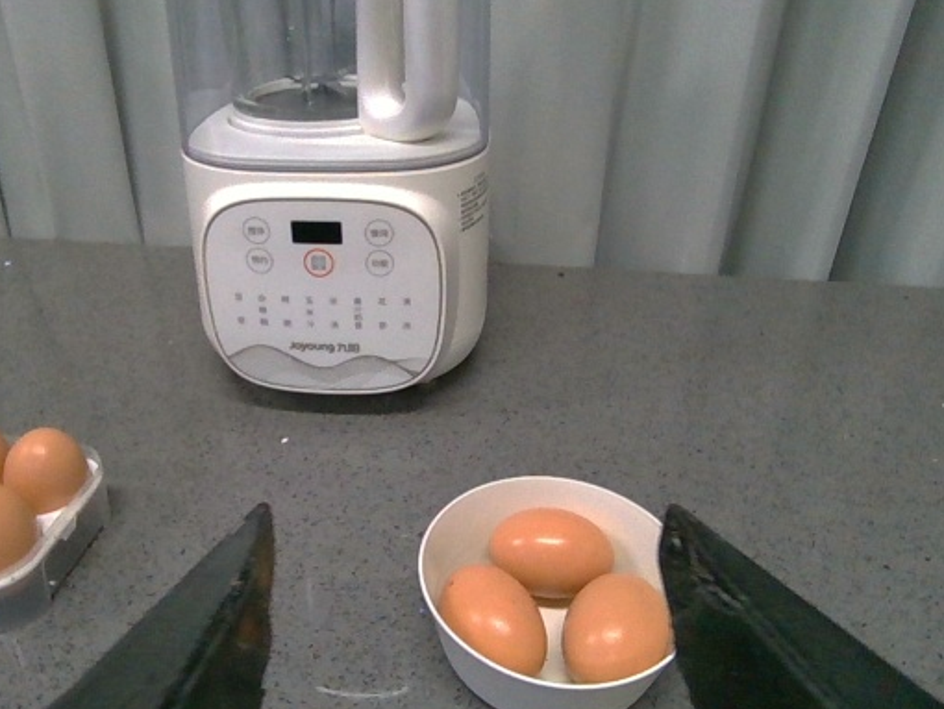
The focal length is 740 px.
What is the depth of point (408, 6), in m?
0.387
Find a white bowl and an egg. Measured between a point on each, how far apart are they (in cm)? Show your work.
White bowl: at (550, 700), depth ≈ 28.3 cm
Egg: at (617, 634), depth ≈ 29.7 cm
Gap in the image plane ≈ 3.6 cm
Depth gap = 29.7 − 28.3 = 1.4 cm
Distance = √(gap in the image plane² + depth gap²) = √(3.6² + 1.4²) = 3.9 cm
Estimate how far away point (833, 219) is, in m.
0.669
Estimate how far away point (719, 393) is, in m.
0.521
